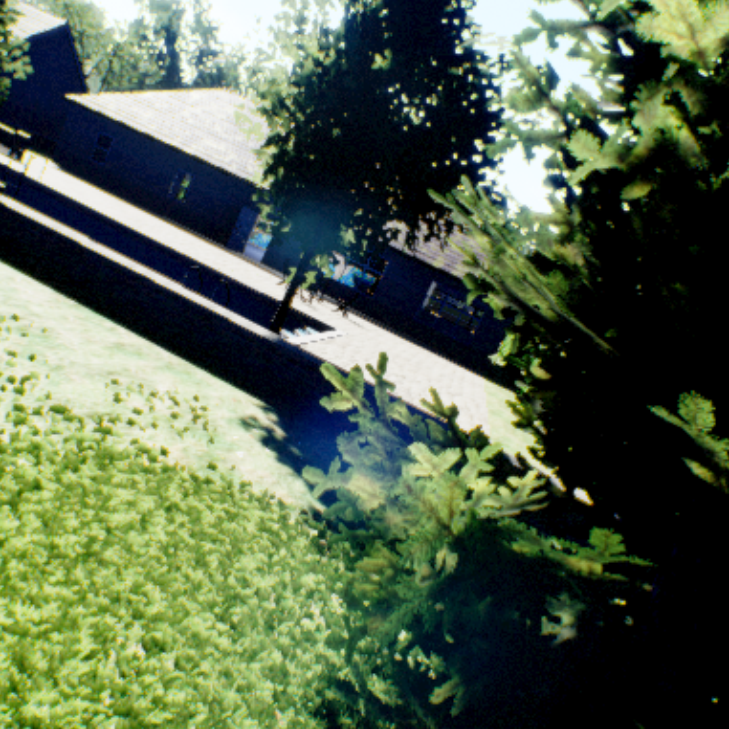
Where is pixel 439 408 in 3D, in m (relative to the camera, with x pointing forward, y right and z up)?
(3.55, 0.42, -0.24)

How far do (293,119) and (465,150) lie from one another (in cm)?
275

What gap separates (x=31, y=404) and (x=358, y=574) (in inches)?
133

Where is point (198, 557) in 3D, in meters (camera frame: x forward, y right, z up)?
(4.50, -1.23, -1.40)

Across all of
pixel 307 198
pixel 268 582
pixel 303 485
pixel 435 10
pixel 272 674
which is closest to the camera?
pixel 272 674

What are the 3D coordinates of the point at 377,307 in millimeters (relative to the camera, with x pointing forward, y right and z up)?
(29203, 582, 2823)

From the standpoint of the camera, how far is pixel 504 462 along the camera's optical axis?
11.5ft

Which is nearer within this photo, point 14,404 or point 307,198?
point 14,404

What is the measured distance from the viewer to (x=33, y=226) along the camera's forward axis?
988 centimetres

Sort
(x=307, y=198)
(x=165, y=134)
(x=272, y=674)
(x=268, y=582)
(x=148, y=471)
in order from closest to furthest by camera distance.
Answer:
(x=272, y=674), (x=268, y=582), (x=148, y=471), (x=307, y=198), (x=165, y=134)

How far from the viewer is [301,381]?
9.32 m

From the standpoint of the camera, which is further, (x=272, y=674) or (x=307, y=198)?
(x=307, y=198)

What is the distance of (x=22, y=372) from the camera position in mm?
6110

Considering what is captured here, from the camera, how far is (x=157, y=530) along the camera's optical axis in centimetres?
454

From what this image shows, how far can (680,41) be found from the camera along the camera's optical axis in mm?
2724

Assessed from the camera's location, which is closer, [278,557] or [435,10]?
[278,557]

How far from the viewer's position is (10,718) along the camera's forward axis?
9.12 ft

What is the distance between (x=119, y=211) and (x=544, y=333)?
2382cm

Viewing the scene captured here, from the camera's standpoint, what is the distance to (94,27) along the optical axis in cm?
7354

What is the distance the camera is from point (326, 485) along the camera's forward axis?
337 centimetres

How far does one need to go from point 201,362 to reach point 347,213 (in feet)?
10.9

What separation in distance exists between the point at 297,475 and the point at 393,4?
23.0ft

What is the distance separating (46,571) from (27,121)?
139 ft
